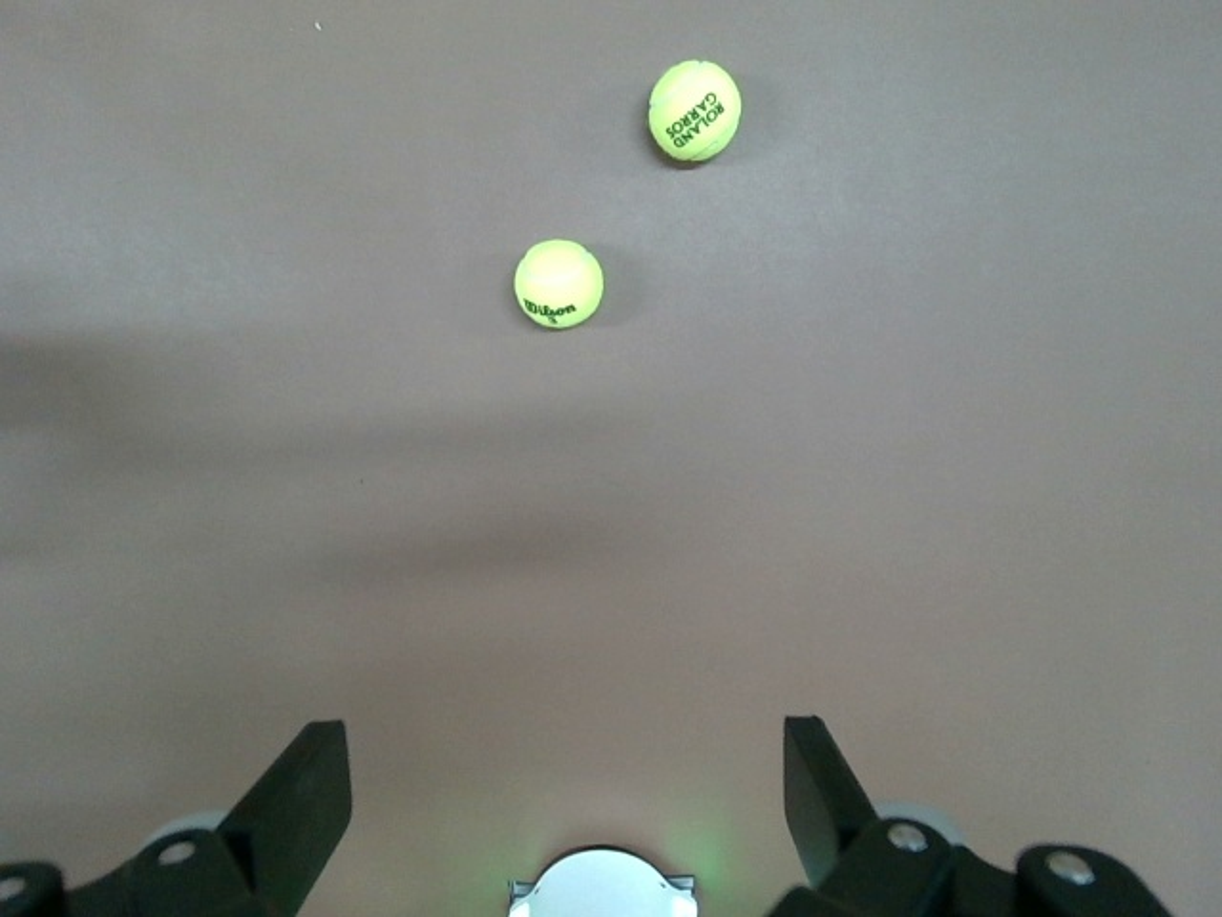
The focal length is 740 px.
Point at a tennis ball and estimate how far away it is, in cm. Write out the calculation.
Pixel: (694, 100)
Edge pixels: (650, 111), (739, 111)
Apparent span = 739 - 650 = 89 px
Real span ~ 6.5 cm
Distance from the camera = focal length * real span / apparent span = 740 * 6.5 / 89 = 54.0 cm
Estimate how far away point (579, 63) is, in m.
0.568
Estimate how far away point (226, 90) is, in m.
0.577
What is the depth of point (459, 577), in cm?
66.7
